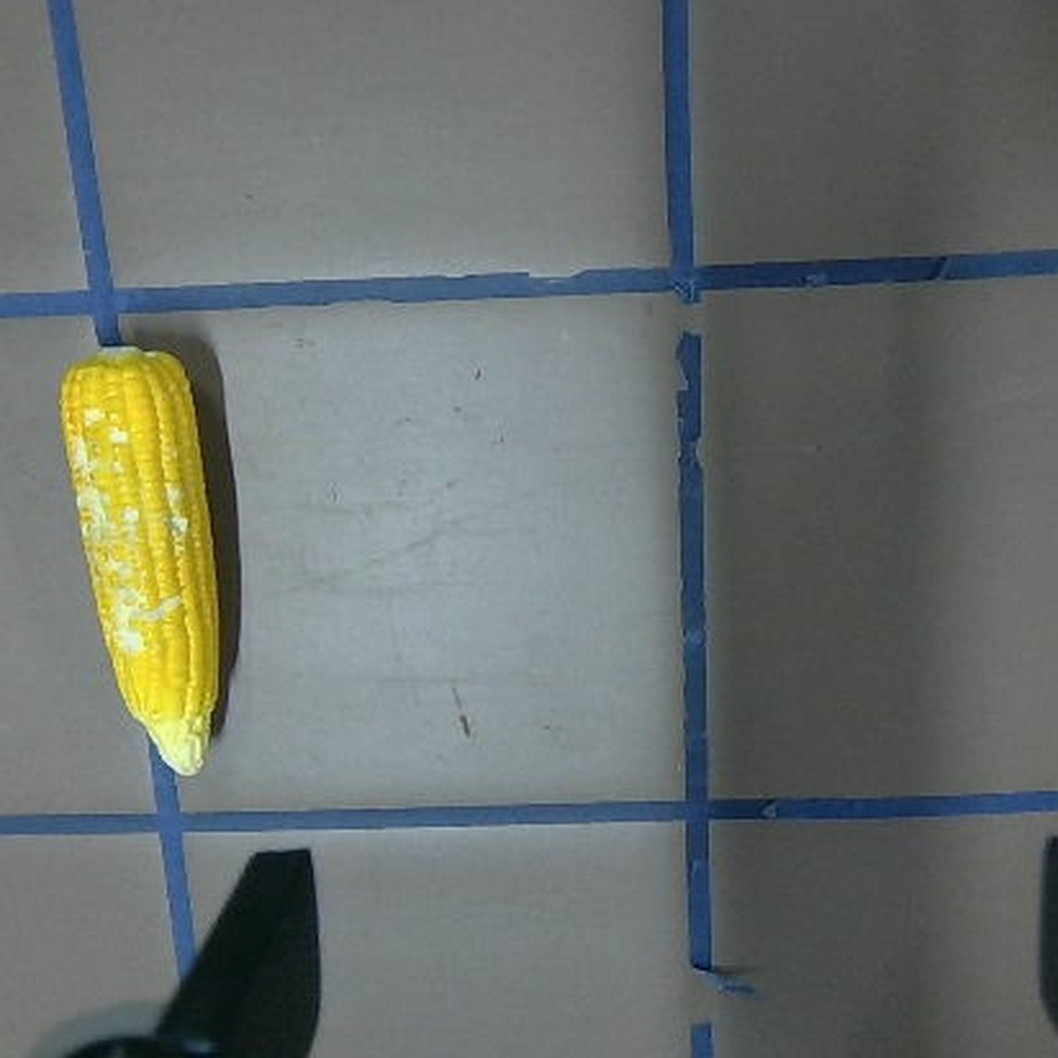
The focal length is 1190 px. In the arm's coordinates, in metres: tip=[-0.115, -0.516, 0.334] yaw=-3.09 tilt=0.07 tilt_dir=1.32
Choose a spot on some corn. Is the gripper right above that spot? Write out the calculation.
Corn: at (142, 550)
Going straight down, the gripper lands at: (630, 435)
Offset right in the picture: about -0.188 m
Offset up in the picture: about -0.033 m
Picture right, in the arm's axes = (cos(yaw), sin(yaw)) = (cos(-3.09), sin(-3.09)) = (-0.999, -0.052)
Picture up, in the arm's axes = (-sin(yaw), cos(yaw)) = (0.052, -0.999)
Move = offset right * picture right + offset up * picture up = -0.188 * (-0.999, -0.052) + (-0.033) * (0.052, -0.999) = (0.186, 0.043) m
Target = tip + move = (-0.115, -0.516) + (0.186, 0.043) = (0.071, -0.473) m
Length of the move = sqrt(0.186^2 + 0.043^2) = 0.191 m
Lined up (within 0.02 m)? 0.191 >= 0.02, so no
